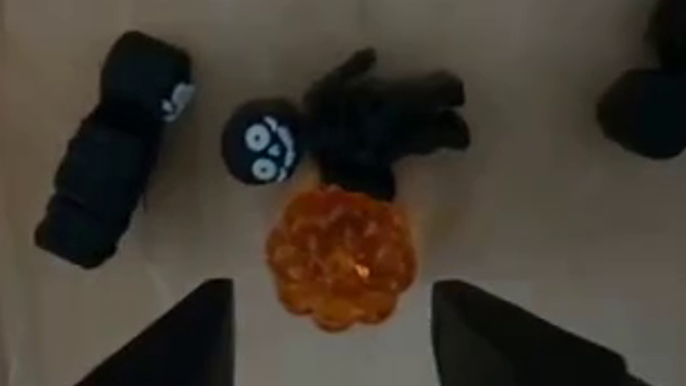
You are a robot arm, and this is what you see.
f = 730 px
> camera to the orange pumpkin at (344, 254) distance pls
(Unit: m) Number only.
0.103
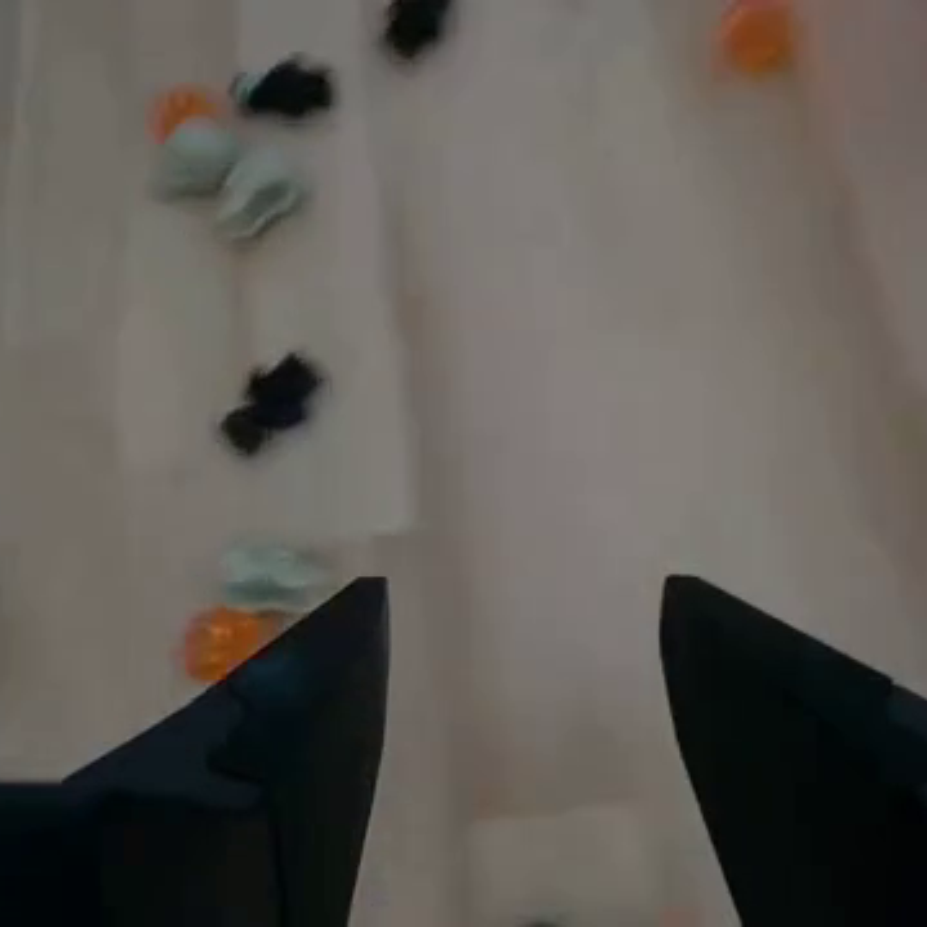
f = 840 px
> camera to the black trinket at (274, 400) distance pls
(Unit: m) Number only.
0.254
